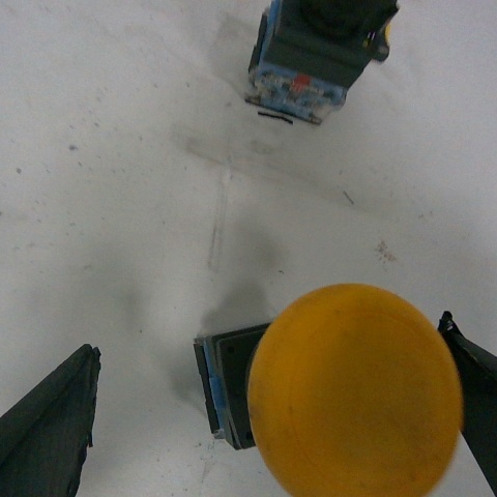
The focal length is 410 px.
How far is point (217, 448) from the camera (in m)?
0.14
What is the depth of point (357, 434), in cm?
6.9
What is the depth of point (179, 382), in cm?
13.7
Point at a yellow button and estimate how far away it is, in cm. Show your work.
Location: (355, 396)
Edges: (249, 390), (460, 390)
Span in pixels = 460 - 249 = 211 px
Physical span ~ 3.8 cm
Depth = focal length * physical span / span in pixels = 410 * 3.8 / 211 = 7.4 cm
